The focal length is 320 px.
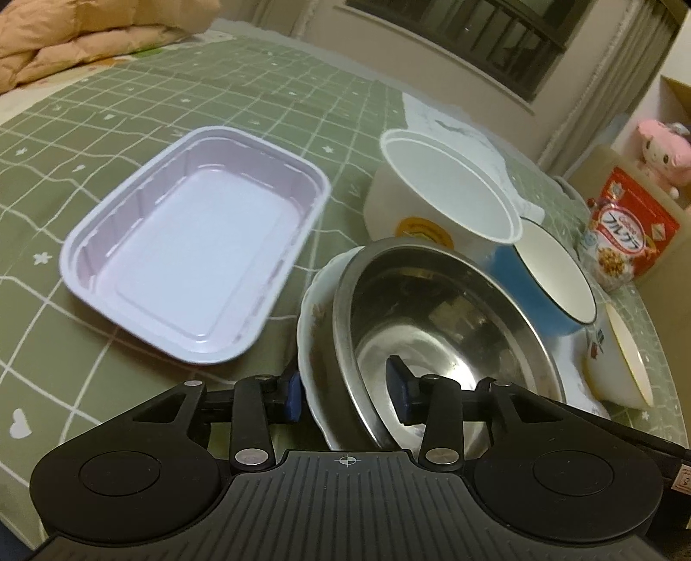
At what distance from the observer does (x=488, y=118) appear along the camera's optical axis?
70.11 inches

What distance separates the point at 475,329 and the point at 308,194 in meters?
0.154

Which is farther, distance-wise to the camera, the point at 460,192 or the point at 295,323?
the point at 460,192

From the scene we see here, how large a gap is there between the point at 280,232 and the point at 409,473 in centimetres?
19.6

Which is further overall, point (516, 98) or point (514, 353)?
point (516, 98)

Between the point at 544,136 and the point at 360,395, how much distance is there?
2352 millimetres

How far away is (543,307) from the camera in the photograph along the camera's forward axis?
24.3 cm

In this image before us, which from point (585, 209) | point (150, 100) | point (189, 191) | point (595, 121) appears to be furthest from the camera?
point (595, 121)

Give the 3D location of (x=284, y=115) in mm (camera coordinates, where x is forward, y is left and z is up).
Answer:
(385, 82, 229)

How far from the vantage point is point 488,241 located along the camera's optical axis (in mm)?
221

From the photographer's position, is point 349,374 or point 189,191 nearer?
point 349,374

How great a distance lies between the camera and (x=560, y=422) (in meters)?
0.063

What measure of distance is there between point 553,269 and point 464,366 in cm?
21.2

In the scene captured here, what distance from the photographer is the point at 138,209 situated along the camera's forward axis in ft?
0.566

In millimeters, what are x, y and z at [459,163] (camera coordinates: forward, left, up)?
(301, -116, 126)

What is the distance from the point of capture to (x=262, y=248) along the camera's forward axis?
0.697 feet

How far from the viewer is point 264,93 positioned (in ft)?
1.396

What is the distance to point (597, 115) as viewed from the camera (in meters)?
1.367

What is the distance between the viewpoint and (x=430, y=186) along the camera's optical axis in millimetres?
306

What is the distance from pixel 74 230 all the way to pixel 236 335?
0.359 ft

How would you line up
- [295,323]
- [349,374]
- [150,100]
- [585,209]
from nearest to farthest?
[349,374]
[295,323]
[150,100]
[585,209]

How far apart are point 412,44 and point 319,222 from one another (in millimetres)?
2015

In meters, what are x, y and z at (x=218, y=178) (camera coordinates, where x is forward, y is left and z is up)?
(0.232, 0.101, 0.086)
